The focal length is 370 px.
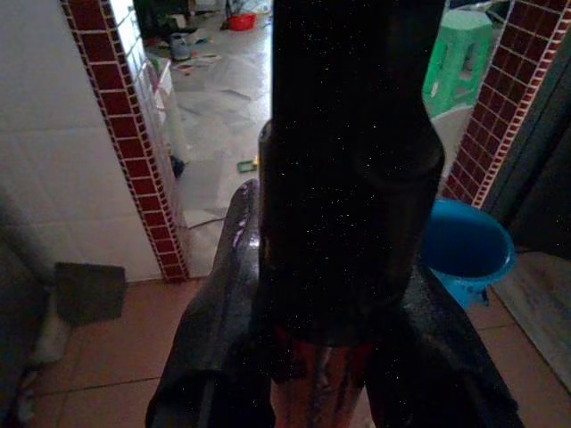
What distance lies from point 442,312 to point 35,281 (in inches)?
40.12

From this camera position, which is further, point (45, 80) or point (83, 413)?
point (83, 413)

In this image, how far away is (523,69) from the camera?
847 millimetres

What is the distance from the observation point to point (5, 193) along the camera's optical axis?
79.9 centimetres

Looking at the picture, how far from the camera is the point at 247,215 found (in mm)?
81

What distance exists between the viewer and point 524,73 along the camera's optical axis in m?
0.845

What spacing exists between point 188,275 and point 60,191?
15.44 inches

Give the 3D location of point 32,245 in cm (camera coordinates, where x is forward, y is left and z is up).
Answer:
(90.4, 64.1, -9.1)

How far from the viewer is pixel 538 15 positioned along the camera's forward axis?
0.798 m

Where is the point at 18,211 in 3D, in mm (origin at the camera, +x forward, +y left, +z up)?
(833, 623, -6)

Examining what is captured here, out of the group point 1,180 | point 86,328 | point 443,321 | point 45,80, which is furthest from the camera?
point 86,328

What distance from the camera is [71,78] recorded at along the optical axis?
646mm

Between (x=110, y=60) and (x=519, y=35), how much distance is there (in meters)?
0.889

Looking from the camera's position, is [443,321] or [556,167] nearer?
[443,321]

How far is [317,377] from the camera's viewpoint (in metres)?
0.069

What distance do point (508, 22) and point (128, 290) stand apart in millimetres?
1197

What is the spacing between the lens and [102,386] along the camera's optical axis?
0.831 m
